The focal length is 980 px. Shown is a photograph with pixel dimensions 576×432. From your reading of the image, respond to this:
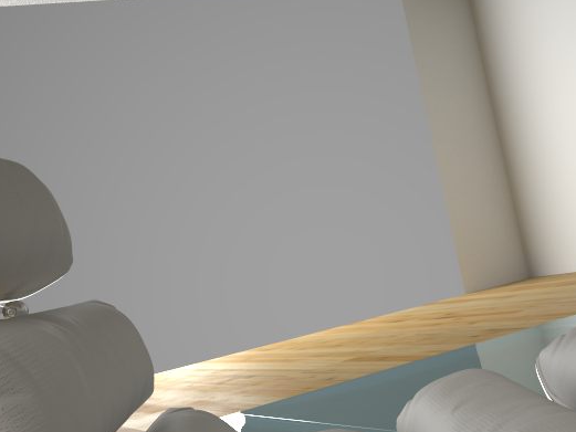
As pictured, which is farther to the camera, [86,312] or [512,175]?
[512,175]

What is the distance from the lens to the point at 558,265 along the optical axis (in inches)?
292

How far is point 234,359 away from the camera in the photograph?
239 inches

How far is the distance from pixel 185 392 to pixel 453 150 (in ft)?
11.7

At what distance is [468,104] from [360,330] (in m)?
2.40

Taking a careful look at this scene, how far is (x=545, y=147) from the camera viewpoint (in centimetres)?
733

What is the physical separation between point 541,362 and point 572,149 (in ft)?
20.8

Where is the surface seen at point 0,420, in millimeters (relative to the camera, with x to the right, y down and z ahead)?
(-148, 106, 509)

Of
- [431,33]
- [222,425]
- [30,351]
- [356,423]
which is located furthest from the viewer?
[431,33]

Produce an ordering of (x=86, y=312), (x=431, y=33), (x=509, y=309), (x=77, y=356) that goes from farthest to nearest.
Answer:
(x=431, y=33)
(x=509, y=309)
(x=86, y=312)
(x=77, y=356)

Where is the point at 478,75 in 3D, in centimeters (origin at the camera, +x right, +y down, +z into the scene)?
(151, -111, 776)

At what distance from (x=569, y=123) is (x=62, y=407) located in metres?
6.90

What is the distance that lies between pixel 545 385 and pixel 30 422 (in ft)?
2.13

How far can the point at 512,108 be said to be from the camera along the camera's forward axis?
759 cm

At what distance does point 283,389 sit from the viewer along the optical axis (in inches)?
162

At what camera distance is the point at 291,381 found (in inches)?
170

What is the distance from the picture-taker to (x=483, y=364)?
11.7 feet

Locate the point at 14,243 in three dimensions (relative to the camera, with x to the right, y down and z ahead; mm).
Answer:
(-216, 22, 786)

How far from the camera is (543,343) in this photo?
378cm

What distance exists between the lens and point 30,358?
0.57 meters

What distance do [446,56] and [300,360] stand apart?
11.2 feet

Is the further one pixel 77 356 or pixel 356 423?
pixel 356 423

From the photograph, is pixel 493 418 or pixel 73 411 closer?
pixel 73 411
